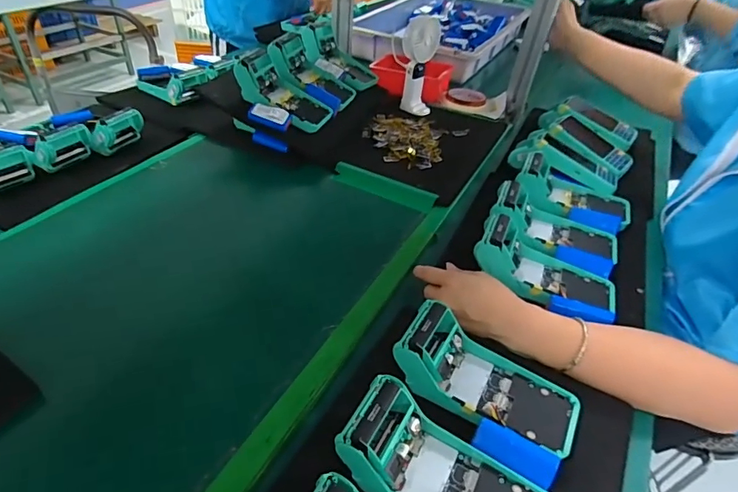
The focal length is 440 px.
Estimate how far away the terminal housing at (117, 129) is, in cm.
75.9
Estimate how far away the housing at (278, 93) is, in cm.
76.8
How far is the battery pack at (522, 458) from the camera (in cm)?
37.5
